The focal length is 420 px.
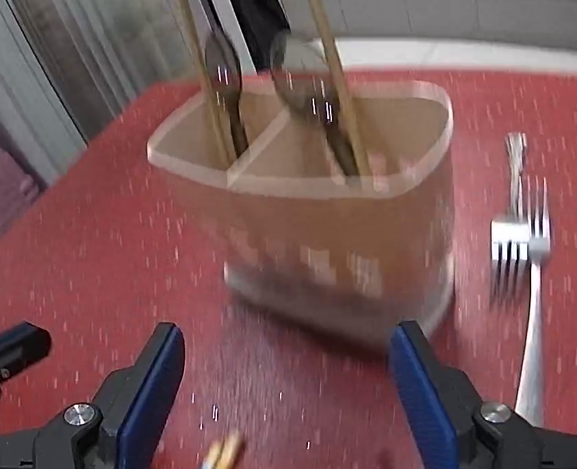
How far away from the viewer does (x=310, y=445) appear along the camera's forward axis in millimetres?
214

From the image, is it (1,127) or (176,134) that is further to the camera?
(1,127)

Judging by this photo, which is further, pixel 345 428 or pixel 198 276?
pixel 198 276

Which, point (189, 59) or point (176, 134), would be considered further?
point (189, 59)

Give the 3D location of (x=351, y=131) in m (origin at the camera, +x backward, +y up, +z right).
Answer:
(-0.211, 0.053, 0.032)

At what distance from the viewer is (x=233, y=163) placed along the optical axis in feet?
0.83

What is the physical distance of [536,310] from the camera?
0.22 m

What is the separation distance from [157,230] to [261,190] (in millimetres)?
243

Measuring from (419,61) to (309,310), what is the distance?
169.7 centimetres

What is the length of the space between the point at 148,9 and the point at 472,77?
63.9 centimetres

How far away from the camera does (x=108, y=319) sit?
1.070 feet

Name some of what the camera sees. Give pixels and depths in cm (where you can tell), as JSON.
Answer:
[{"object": "wooden chopstick", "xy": [325, 32]}, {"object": "fork", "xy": [519, 251], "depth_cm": 24.3}, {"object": "beige two-compartment utensil holder", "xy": [329, 222], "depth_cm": 17.5}]

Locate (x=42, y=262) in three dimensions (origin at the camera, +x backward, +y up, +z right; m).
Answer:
(-0.417, -0.033, -0.276)

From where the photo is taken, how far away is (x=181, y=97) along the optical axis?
0.62 m

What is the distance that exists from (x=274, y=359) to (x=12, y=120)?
127.1 cm

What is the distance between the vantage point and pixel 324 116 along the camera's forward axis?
0.703 ft

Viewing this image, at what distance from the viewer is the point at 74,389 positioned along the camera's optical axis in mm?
282

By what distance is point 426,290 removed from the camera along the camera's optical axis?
207mm
